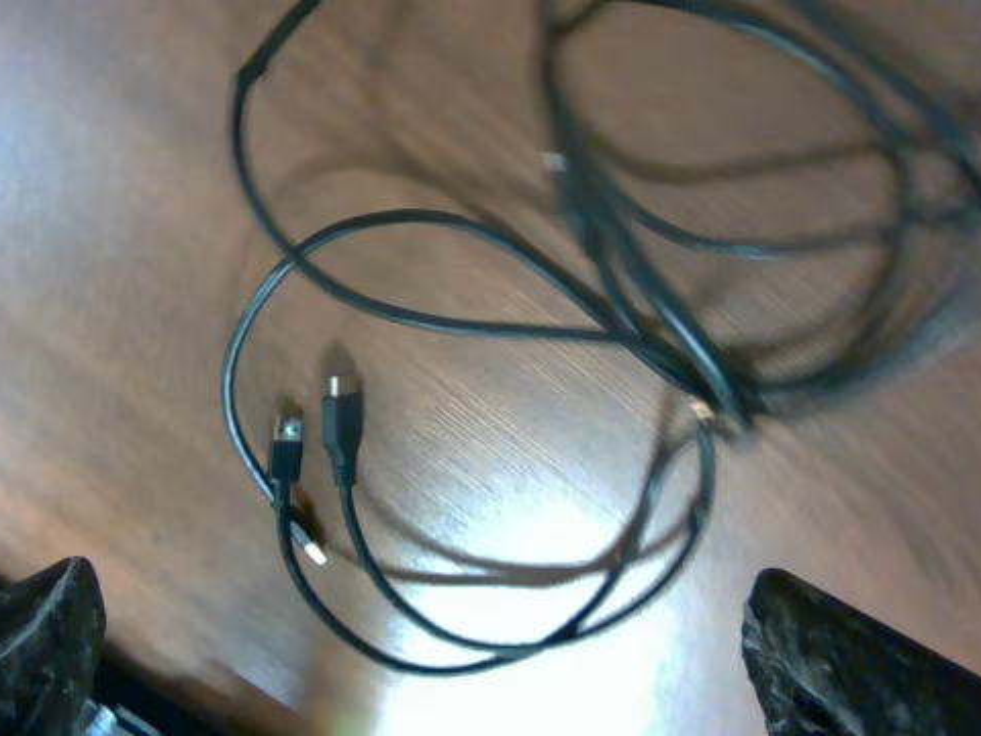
Could you work out how far sideways the hand has to go to line up with the small plug at (342, 401)? Reply in plain English.
Answer: To be in line with the small plug at (342, 401), the fingertips should slide 4.2 cm left.
fingertips to the small plug at (342, 401), forward component along the approach axis only? Reply in plain English.
Answer: The remaining forward travel before the fingers are even with the small plug at (342, 401) is 20.1 cm.
